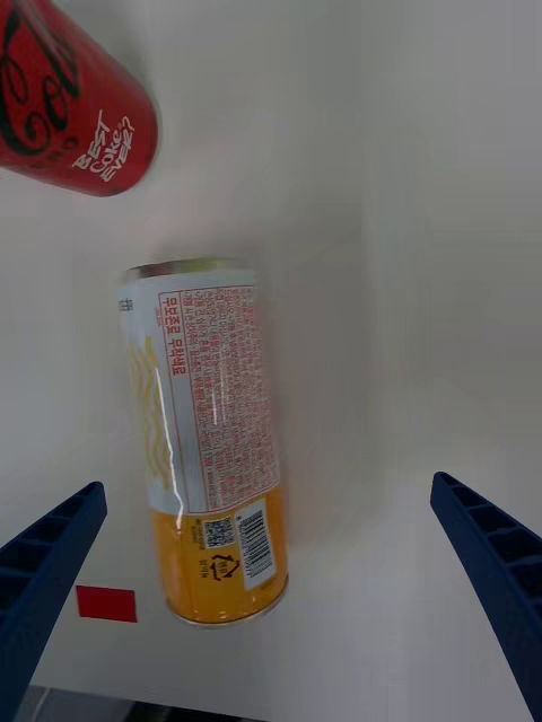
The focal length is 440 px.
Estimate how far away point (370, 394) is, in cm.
18.8
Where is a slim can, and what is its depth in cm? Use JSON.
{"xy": [209, 440], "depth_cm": 15.2}
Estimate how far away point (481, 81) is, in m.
0.16
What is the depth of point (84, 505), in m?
0.13
